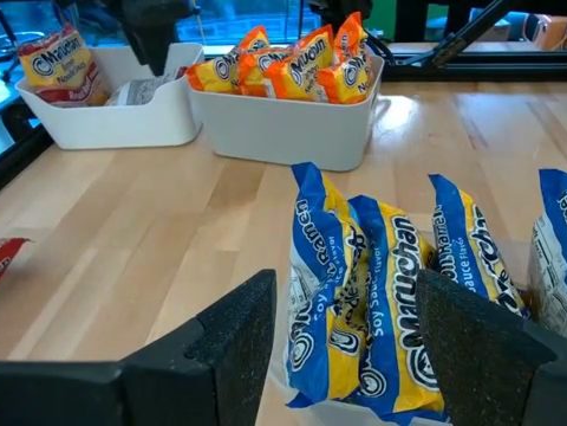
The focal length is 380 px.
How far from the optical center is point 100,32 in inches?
107.77

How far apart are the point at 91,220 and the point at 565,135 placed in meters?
0.534

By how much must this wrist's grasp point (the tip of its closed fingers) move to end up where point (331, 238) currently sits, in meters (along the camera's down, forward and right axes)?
(-0.007, 0.083, 0.007)

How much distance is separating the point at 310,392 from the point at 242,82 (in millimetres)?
338

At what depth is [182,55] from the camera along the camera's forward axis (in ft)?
1.752

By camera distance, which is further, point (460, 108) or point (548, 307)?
point (460, 108)

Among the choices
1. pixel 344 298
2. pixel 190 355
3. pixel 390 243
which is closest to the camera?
pixel 190 355

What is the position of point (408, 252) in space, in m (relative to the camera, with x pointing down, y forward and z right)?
(0.021, 0.196, 0.065)

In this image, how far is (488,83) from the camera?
54.9cm

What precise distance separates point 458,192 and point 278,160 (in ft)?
0.793

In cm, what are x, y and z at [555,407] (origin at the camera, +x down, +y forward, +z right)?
(2.7, 5.1, 3.8)

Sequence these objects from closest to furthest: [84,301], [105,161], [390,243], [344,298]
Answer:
1. [344,298]
2. [390,243]
3. [84,301]
4. [105,161]

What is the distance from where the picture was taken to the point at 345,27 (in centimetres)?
39.7

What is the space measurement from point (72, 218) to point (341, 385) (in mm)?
340

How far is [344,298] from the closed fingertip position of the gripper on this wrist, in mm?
74

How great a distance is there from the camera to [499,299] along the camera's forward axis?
16.2 centimetres

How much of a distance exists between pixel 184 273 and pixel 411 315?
0.677ft

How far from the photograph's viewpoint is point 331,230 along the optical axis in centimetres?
19.2

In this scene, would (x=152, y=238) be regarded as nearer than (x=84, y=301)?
No

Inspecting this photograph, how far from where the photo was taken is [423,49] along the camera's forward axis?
0.619 m

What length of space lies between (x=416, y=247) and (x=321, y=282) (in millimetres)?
56

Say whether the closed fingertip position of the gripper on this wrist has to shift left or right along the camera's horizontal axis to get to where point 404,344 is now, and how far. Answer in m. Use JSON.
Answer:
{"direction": "right", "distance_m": 0.036}

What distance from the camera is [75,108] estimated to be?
44.7 cm

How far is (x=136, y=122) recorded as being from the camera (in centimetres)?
45.2

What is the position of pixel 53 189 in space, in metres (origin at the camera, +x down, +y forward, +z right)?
(-0.025, 0.431, -0.249)

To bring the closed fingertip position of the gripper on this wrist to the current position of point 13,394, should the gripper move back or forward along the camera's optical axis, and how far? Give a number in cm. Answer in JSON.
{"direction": "back", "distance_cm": 7.1}

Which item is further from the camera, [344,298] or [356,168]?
[356,168]
